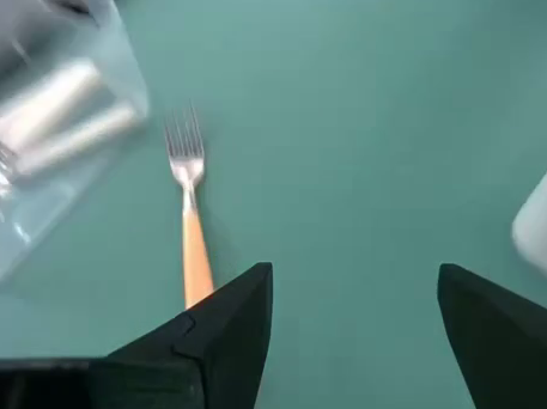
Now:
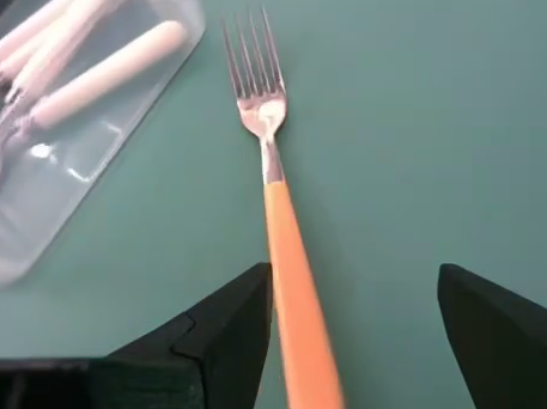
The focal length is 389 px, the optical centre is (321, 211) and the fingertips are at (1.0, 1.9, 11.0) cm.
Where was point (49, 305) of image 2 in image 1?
[13, 306]
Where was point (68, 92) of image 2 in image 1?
[45, 152]
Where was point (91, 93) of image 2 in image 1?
[63, 153]
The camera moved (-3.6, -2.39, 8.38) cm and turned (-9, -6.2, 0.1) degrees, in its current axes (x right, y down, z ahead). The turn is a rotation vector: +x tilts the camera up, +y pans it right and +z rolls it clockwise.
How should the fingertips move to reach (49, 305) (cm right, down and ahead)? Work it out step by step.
Match in image 1: (13, 306)
Lens distortion: small
With the camera's turn undone = (13, 306) rotated by (9, 6.2, -0.1) degrees = (83, 239)
Disparity in y = 239 - 305 = -66 px
Pixels from centre = 239 - 211 = 28 px
Depth = (focal length · move down - pixels from centre · move ahead) / disparity = (389 · (-2.39) - 28 · 8.38) / (-66) = (-929.71 - 234.64) / (-66) = -1164.35 / (-66) = 17.6 cm
Right of the camera ≈ -12.5 cm
Down from the camera ≈ 4.3 cm
From the fingertips = (right, down, depth) - fingertips = (-12.5, 4.3, 17.6) - (1.0, 1.9, 11.0) = (-13.5, 2.4, 6.6) cm
Would the fingertips close on that exact spot? no
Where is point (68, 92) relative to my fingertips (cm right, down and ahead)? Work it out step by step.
Match in image 1: (45, 152)
Lens distortion: small, but the parallax is too slight for a reliable depth
Estimated depth ≈ 19.0 cm
Right of the camera ≈ -12.5 cm
Down from the camera ≈ -5.9 cm
From the fingertips = (right, down, depth) - fingertips = (-12.5, -5.9, 19.0) - (1.0, 1.9, 11.0) = (-13.5, -7.8, 8.0) cm
Would the fingertips close on that exact spot? no
